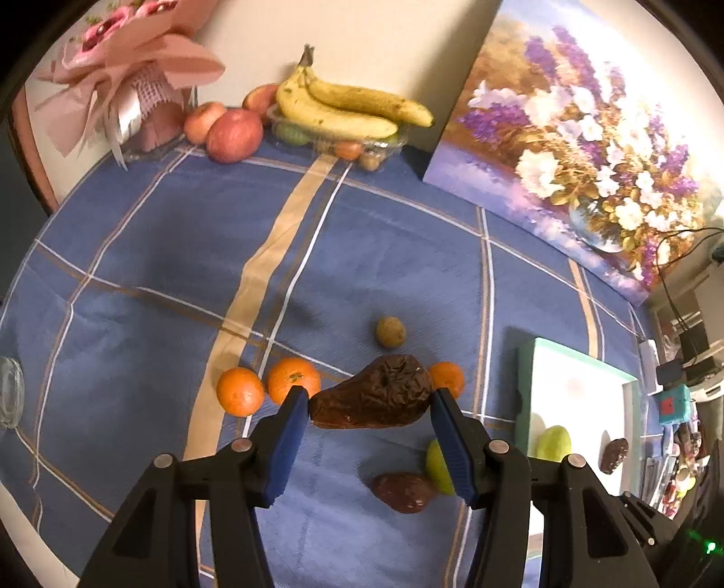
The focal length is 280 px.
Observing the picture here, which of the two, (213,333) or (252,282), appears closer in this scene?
(213,333)

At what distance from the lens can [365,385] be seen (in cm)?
11.5

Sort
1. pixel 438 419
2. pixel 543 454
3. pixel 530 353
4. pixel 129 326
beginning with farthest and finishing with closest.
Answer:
pixel 530 353 → pixel 543 454 → pixel 129 326 → pixel 438 419

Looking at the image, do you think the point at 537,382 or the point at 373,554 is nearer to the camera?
the point at 373,554

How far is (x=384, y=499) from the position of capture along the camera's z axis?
171 mm

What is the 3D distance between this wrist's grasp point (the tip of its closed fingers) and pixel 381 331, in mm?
102

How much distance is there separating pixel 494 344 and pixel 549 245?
257 millimetres

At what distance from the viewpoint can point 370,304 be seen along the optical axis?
0.827ft

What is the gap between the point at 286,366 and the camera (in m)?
0.187

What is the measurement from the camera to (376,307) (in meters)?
0.252

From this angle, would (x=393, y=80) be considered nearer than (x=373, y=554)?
No

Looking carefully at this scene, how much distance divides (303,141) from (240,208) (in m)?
0.143

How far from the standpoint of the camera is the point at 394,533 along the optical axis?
0.174 metres

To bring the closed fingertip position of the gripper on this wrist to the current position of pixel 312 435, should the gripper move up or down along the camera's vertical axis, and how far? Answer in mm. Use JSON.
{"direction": "down", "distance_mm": 54}

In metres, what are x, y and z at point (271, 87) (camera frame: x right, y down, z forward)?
(-0.140, -0.339, 0.287)

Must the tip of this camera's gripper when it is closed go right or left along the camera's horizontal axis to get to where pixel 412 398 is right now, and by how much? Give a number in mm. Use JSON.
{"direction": "right", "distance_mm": 19}

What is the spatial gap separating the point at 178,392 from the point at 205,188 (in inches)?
9.28

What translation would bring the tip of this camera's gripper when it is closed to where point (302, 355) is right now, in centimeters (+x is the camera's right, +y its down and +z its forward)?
(-5.1, -0.5, 8.8)

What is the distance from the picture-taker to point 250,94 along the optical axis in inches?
11.26

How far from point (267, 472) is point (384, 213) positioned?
295mm

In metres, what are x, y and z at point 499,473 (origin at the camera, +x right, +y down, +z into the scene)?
(0.036, 0.042, 0.060)

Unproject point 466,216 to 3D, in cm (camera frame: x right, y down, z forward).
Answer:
(13.8, -13.9, 34.4)

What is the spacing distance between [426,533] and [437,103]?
1.746ft

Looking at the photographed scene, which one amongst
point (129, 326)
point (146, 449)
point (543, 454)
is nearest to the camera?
point (146, 449)

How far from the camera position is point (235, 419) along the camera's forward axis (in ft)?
0.605

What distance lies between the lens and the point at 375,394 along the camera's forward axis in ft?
0.363

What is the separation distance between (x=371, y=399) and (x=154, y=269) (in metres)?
0.245
